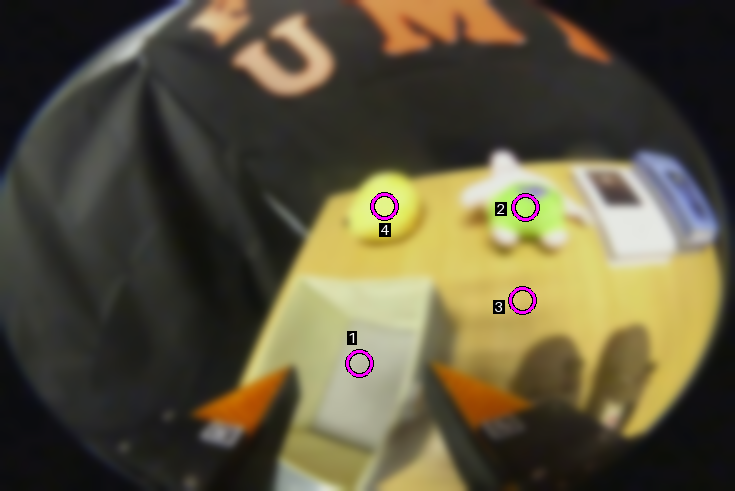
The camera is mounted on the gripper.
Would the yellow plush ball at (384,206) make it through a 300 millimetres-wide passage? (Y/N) Y
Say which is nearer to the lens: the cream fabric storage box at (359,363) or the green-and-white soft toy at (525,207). green-and-white soft toy
